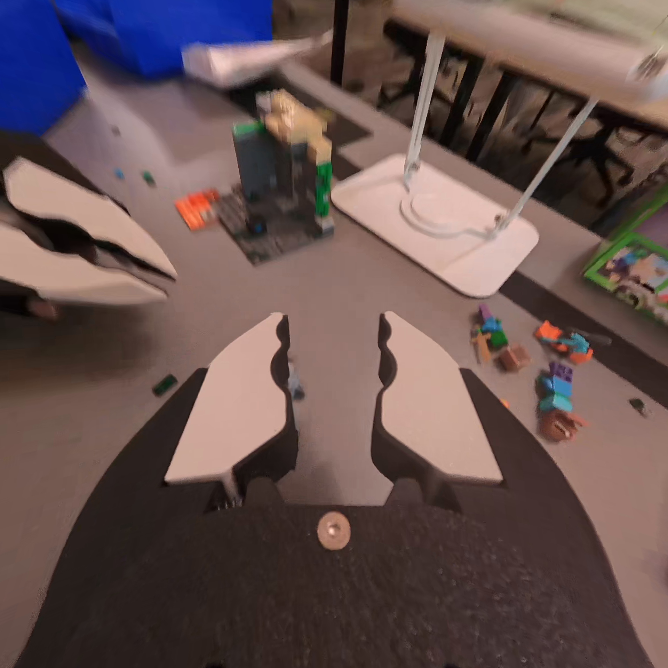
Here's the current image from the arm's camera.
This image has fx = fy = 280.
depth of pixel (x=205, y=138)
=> 0.391 meters
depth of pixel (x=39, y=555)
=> 0.157 meters
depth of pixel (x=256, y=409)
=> 0.078 meters
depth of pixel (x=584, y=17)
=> 0.163 meters
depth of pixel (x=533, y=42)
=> 0.182 meters
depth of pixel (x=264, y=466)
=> 0.068 meters
